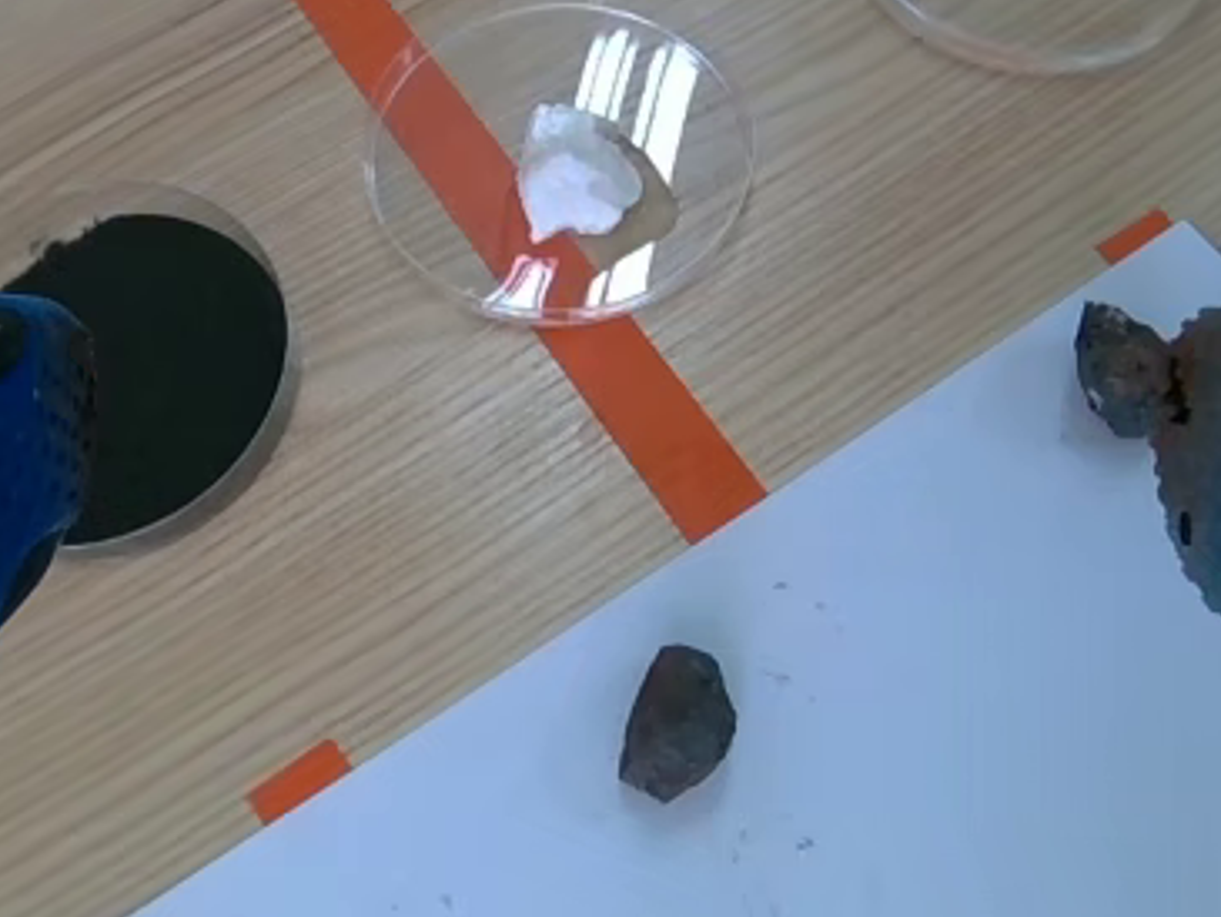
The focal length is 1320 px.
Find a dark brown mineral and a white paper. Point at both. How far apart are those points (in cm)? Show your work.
Dark brown mineral: pixel (680, 724), depth ≈ 23.6 cm
White paper: pixel (1028, 865), depth ≈ 24.0 cm
Gap in the image plane ≈ 7.0 cm
Depth gap = 24.0 - 23.6 = 0.4 cm
Distance = sqrt(gap in the image plane^2 + depth gap^2) = sqrt(7.0^2 + 0.4^2) = 7.0 cm
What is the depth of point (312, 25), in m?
0.34
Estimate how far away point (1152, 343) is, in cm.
26.2
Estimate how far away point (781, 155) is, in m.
0.31
